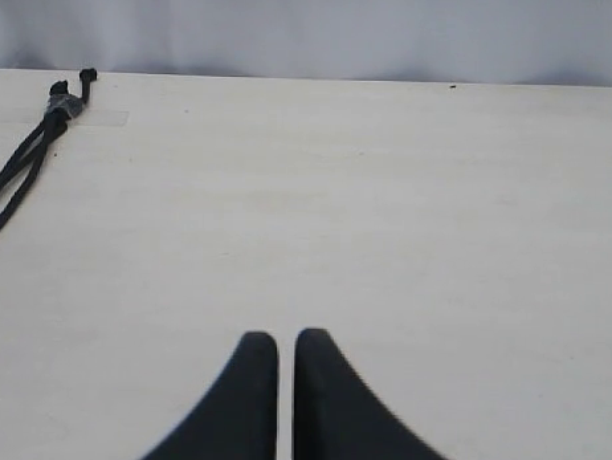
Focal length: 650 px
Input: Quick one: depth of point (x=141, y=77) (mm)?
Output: Looks like 681 mm.
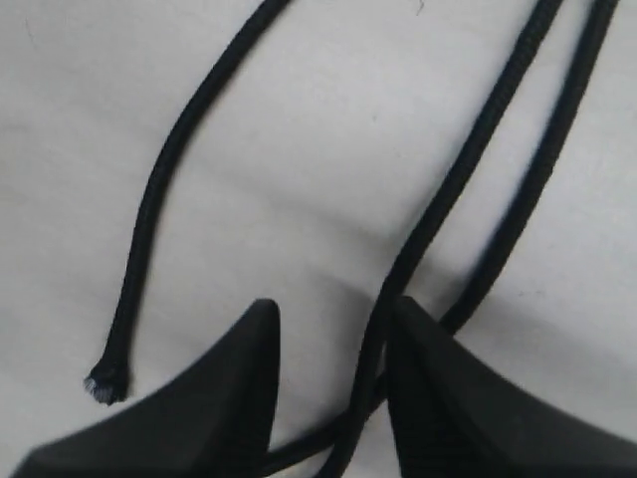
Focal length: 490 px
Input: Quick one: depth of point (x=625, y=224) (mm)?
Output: Looks like 159 mm.
